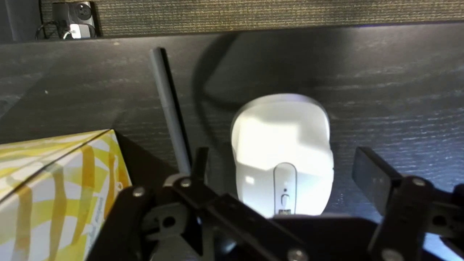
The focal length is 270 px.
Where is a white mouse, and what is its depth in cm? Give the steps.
Position in the image: (284, 145)
Edges: (234, 161), (331, 150)
Span in pixels = sqrt((331 - 234)^2 + (161 - 150)^2) = 98 px
True span ≈ 5.7 cm
Depth = focal length * true span / span in pixels = 270 * 5.7 / 98 = 15.7 cm
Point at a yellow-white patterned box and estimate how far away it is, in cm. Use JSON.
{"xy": [57, 203], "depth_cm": 12.5}
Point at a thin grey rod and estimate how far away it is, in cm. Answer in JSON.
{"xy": [170, 109], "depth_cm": 17.2}
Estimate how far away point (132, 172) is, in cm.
19.4
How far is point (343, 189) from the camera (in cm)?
19.2
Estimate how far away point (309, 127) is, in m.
0.15
